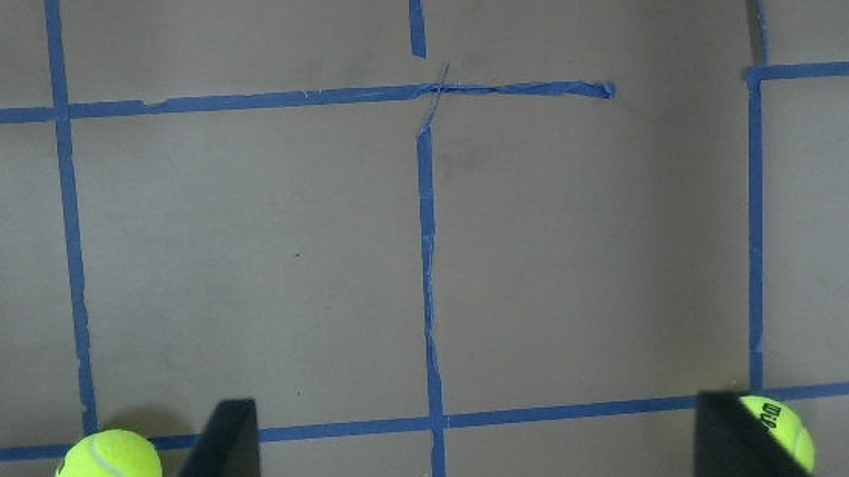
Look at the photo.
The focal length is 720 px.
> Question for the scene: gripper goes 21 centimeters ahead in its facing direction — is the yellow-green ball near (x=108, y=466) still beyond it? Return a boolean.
true
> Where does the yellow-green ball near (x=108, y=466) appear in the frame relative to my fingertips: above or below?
below
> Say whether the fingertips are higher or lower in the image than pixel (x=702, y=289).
lower
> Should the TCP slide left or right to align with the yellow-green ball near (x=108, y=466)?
left
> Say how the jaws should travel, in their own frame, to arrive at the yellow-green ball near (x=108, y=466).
21.1 centimeters to the left, 17.1 centimeters down, 27.5 centimeters forward
